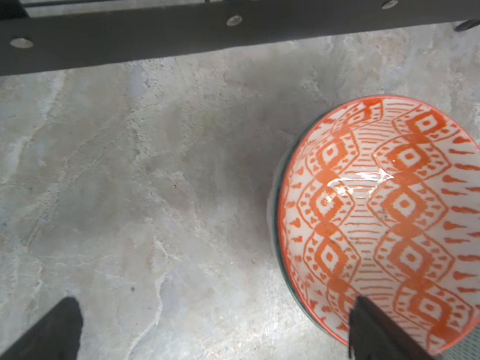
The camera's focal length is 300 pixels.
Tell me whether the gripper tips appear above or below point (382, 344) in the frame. Above.
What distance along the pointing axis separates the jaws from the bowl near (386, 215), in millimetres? Approximately 84 millimetres.
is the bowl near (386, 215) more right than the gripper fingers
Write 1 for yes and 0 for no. 1
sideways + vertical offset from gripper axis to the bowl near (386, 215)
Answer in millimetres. 107 millimetres right / 36 millimetres down.
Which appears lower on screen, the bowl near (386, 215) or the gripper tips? The gripper tips.
